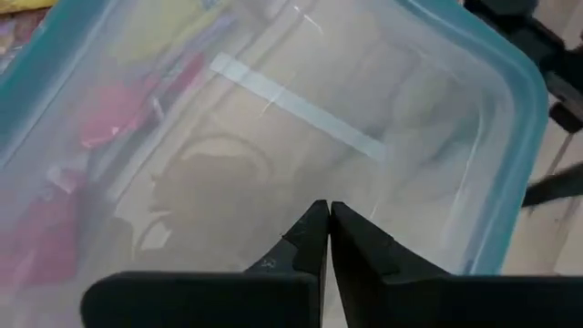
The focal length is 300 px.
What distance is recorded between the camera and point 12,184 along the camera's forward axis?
0.130 m

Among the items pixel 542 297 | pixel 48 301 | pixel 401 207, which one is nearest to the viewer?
pixel 542 297

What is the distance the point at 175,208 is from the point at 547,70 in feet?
0.694

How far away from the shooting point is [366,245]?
72mm

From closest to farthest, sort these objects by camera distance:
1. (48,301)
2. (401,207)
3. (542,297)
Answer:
(542,297) → (48,301) → (401,207)

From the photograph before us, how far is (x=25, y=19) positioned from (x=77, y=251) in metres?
0.108

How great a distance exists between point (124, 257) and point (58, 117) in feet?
0.239

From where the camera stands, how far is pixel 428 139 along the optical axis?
0.604 feet

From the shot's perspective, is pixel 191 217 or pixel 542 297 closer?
pixel 542 297

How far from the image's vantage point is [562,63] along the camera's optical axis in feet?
0.507

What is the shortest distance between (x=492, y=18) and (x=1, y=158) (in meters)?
0.267

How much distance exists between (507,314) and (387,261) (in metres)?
0.029

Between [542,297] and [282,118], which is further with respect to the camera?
[282,118]

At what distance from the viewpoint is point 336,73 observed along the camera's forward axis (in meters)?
0.173

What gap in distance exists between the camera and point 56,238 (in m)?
0.134

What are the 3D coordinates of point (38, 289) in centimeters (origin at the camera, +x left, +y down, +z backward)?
(11.4, 5.5, -13.1)

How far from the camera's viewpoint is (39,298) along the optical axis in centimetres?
13.1

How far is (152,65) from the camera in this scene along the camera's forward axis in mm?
149

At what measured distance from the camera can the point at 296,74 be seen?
16.7 cm

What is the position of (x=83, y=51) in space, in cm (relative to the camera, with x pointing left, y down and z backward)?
(10.2, -5.6, -14.1)

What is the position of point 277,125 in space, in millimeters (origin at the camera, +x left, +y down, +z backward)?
(9, -23, -163)

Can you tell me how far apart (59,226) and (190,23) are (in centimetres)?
11.8
